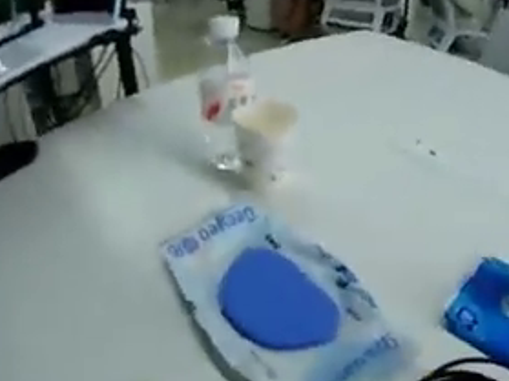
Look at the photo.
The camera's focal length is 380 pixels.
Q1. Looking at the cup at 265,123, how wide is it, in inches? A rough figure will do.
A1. 2 in.

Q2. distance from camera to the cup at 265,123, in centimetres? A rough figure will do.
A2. 38 cm.

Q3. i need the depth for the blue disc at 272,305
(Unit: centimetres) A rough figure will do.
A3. 29 cm.

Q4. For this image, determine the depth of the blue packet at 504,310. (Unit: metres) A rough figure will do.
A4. 0.28 m.

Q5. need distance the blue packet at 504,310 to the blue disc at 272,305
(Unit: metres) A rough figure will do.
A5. 0.19 m.

